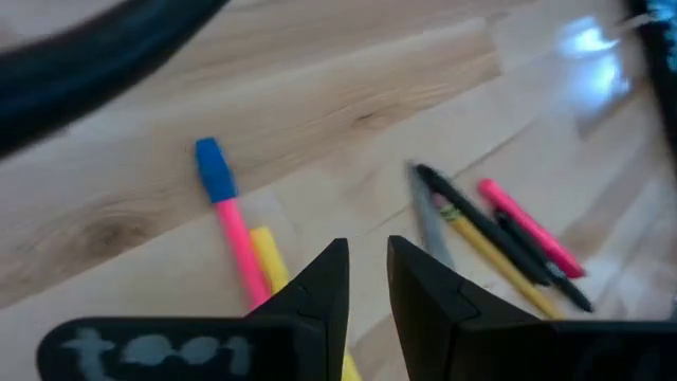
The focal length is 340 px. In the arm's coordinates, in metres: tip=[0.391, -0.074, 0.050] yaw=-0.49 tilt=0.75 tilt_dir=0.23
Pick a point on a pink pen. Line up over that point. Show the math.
Pink pen: pixel (227, 227)
Going straight down, the gripper lands at: (294, 248)
Error right in the image: about -0.031 m
Error up in the image: about 0.009 m
Image right, in the arm's axes = (cos(yaw), sin(yaw)) = (cos(-0.49), sin(-0.49)) = (0.882, -0.471)
Image up, in the arm's axes = (-sin(yaw), cos(yaw)) = (0.471, 0.882)
Move = error right * image right + error up * image up = -0.031 * (0.882, -0.471) + 0.009 * (0.471, 0.882) = (-0.023, 0.023) m
Goal = tip + move = (0.391, -0.074) + (-0.023, 0.023) = (0.368, -0.051) m
Distance to move = sqrt((-0.023)^2 + 0.023^2) = 0.033 m
Lined up before the move (within 0.02 m)? 0.033 >= 0.02, so no
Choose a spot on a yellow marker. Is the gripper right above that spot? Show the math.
Yellow marker: pixel (270, 257)
Going straight down, the gripper lands at: (294, 248)
Error right in the image: about -0.014 m
Error up in the image: about -0.004 m
Image right, in the arm's axes = (cos(yaw), sin(yaw)) = (cos(-0.49), sin(-0.49)) = (0.882, -0.471)
Image up, in the arm's axes = (-sin(yaw), cos(yaw)) = (0.471, 0.882)
Move = error right * image right + error up * image up = -0.014 * (0.882, -0.471) + (-0.004) * (0.471, 0.882) = (-0.014, 0.003) m
Goal = tip + move = (0.391, -0.074) + (-0.014, 0.003) = (0.377, -0.071) m
Distance to move = sqrt((-0.014)^2 + 0.003^2) = 0.014 m
Lined up (within 0.02 m)? 0.014 < 0.02, so yes
